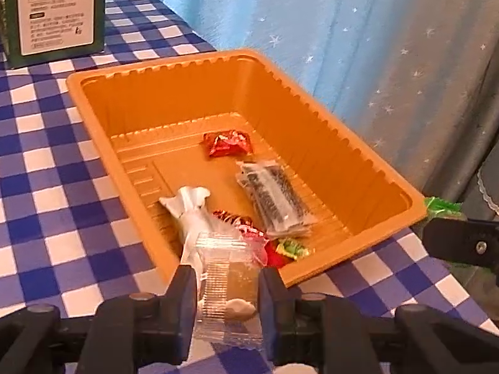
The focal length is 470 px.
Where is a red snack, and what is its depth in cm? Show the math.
Position in the image: (229, 142)
Edge pixels: (204, 144), (250, 141)
Size in pixels = sqrt((250 - 204)^2 + (144 - 141)^2) = 46 px
Real size ≈ 4.5 cm
Distance from the camera = focal length * real size / size in pixels = 470 * 4.5 / 46 = 46.0 cm
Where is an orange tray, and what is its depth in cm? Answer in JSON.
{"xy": [147, 113], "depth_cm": 45.9}
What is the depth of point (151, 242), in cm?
27.8
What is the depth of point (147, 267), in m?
0.34
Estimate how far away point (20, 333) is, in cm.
8.1
